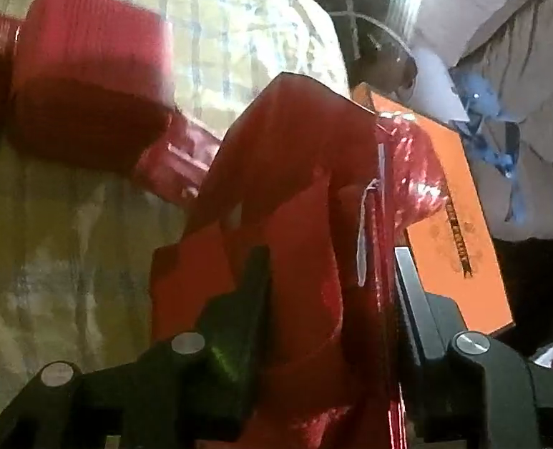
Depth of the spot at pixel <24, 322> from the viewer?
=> 18.3 centimeters, roughly.
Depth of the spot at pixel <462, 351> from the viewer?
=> 7.6 centimeters, roughly.
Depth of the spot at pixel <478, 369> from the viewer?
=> 7.3 centimeters, roughly.
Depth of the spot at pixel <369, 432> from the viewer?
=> 9.3 centimeters, roughly.
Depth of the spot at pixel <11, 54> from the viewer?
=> 19.7 centimeters, roughly.
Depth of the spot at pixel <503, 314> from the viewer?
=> 50.5 centimeters, roughly.
